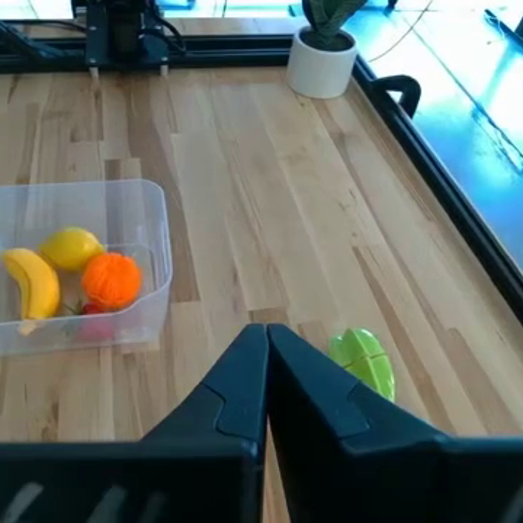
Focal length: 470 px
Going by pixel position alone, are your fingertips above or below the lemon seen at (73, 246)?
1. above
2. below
2.
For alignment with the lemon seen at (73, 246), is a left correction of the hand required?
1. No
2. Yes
2.
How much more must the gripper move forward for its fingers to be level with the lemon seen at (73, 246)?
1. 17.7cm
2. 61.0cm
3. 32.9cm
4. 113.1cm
3.
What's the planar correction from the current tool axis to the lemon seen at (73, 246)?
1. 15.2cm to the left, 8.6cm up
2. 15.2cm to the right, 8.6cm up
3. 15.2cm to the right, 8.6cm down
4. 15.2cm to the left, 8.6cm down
4.
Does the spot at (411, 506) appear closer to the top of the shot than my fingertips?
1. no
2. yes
1.
